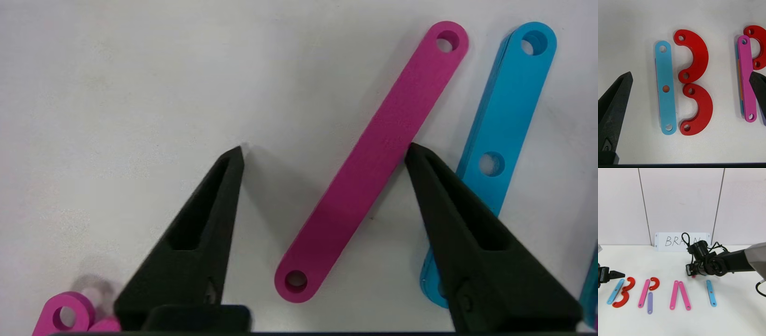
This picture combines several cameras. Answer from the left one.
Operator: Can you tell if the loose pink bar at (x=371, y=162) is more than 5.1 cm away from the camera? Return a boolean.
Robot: true
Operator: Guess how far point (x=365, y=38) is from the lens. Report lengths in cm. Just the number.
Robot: 12.7
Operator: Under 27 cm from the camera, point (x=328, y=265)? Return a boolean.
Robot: true
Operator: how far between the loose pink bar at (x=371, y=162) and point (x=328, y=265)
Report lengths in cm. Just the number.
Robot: 4.3
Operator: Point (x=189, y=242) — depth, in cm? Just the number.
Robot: 9.1
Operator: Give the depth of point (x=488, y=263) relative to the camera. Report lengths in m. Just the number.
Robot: 0.075
